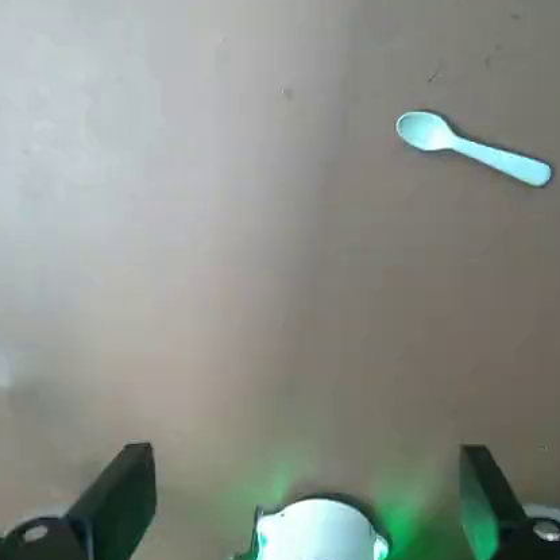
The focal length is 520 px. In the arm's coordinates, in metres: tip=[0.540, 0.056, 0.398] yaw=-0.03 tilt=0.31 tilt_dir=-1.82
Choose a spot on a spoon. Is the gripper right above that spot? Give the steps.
Spoon: at (474, 153)
Spot straight below the gripper: (359, 161)
Error right in the picture ≈ 0.111 m
Error up in the picture ≈ 0.009 m
Picture right, in the arm's axes = (cos(yaw), sin(yaw)) = (cos(-0.03), sin(-0.03)) = (1.000, -0.030)
Picture up, in the arm's axes = (-sin(yaw), cos(yaw)) = (0.030, 1.000)
Move = error right × picture right + error up × picture up = 0.111 × (1.000, -0.030) + 0.009 × (0.030, 1.000) = (0.111, 0.006) m
Goal = tip + move = (0.540, 0.056) + (0.111, 0.006) = (0.651, 0.062) m
Length of the move = √(0.111² + 0.006²) = 0.111 m
Lined up (within 0.02 m)? 0.111 ≥ 0.02, so no
